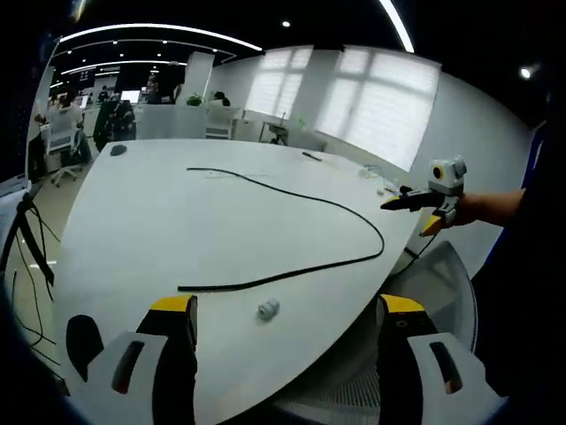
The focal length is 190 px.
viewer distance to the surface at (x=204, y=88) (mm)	4949
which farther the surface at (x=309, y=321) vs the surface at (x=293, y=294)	surface at (x=293, y=294)
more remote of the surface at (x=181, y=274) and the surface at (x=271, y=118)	surface at (x=271, y=118)
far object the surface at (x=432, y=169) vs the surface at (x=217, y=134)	surface at (x=217, y=134)
